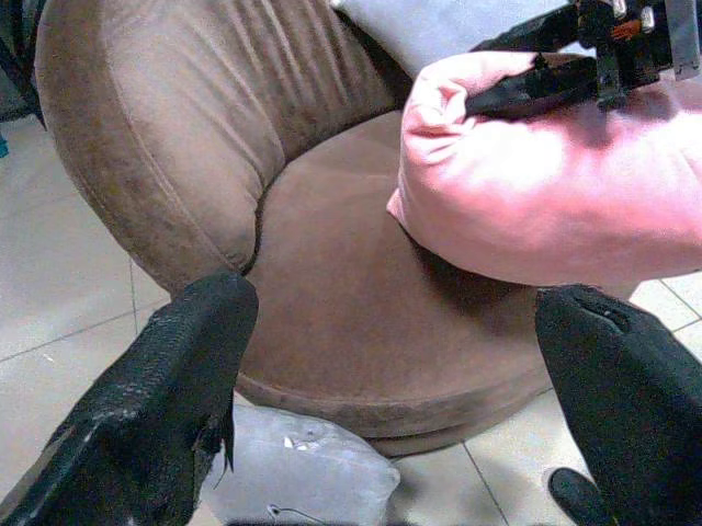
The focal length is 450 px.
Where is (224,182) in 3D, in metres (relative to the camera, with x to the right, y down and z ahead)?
(-0.169, -0.103, 0.567)

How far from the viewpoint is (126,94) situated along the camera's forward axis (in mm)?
474

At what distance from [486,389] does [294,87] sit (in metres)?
0.525

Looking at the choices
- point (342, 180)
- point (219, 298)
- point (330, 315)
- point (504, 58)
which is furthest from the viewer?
point (342, 180)

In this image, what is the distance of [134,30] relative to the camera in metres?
0.515

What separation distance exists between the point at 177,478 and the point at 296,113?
0.716 m

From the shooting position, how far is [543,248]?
0.317 meters

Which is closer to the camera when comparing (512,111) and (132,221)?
(512,111)

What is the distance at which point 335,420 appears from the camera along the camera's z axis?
1.768 ft

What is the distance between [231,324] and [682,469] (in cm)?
7.4

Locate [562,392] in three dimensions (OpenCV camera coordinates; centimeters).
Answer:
(4.3, 2.7, 9.3)

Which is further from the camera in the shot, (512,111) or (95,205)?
(95,205)

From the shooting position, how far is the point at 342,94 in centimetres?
75.4

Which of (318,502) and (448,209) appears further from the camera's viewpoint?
(318,502)

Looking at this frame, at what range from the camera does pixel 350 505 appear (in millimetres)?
461

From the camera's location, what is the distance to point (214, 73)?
0.600 m

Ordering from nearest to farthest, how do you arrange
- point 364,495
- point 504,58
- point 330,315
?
point 504,58 < point 364,495 < point 330,315

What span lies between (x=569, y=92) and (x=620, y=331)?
0.236 meters

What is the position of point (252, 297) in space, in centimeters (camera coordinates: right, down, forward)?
(-2.3, 0.7, 9.7)

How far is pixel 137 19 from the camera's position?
20.55 inches

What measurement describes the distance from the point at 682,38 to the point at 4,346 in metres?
1.304

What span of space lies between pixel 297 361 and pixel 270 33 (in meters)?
0.475

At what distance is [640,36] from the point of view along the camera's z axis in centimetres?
24.0
